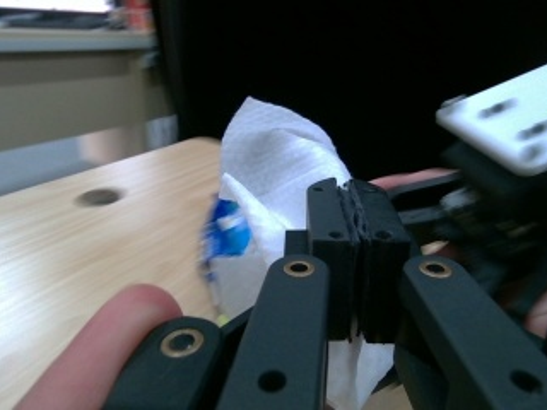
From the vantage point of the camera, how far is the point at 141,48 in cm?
172.8

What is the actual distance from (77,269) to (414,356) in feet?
1.10

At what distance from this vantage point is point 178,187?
1.629 feet

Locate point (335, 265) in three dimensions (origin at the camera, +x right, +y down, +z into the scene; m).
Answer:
(0.014, 0.013, 0.082)

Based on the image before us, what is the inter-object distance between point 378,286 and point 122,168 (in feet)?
1.72

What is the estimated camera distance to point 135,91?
1.79m

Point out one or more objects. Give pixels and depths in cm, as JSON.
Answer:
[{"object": "wipe", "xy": [276, 171], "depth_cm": 16.4}]

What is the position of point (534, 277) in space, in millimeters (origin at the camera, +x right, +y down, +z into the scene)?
(114, 32, 152)

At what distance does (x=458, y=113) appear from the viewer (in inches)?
6.14

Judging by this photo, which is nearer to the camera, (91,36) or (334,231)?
(334,231)

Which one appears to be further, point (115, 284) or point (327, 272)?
point (115, 284)

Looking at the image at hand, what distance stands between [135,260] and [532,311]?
0.31 metres

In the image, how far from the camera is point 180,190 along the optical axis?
49.0cm

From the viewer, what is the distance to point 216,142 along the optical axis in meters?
0.66

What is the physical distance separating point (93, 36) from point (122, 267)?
1525mm

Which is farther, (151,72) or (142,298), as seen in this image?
(151,72)

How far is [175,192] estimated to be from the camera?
48.2cm

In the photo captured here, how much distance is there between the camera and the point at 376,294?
0.08 metres
